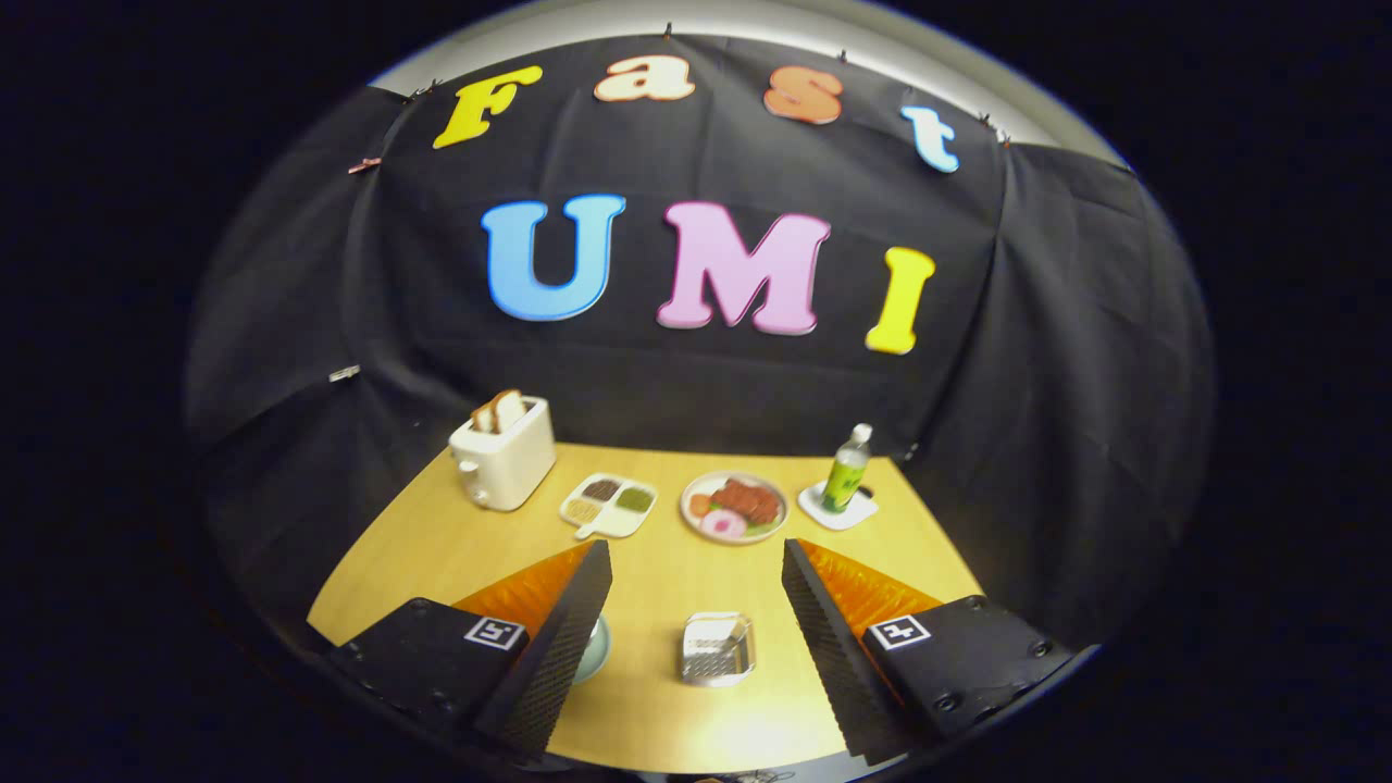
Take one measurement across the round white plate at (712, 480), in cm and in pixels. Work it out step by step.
Actual size ≈ 20.5 cm
Edges: (679, 501), (788, 514)
Size in the image = sqrt((788 - 679)^2 + (514 - 501)^2) = 110 px
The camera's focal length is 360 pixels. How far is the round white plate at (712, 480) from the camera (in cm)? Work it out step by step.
Distance from the camera = focal length * actual size / size in the image = 360 * 20.5 / 110 = 67.1 cm
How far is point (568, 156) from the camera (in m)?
0.497
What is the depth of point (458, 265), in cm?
59.7
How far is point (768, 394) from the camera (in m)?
0.820
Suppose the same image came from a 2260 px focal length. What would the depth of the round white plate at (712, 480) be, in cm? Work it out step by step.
Distance from the camera = focal length * actual size / size in the image = 2260 * 20.5 / 110 = 421.2 cm
